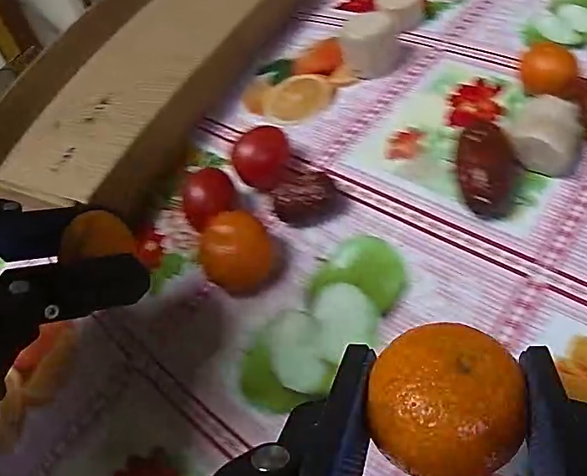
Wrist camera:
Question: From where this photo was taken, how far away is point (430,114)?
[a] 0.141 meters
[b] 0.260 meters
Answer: b

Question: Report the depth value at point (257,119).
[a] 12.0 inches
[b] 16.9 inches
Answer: a

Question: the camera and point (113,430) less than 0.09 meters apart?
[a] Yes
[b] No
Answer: b

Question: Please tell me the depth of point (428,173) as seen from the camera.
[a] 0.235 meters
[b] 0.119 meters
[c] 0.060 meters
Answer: a

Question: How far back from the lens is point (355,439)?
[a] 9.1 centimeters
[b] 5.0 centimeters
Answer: a

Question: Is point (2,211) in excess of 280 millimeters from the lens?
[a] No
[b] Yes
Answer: a

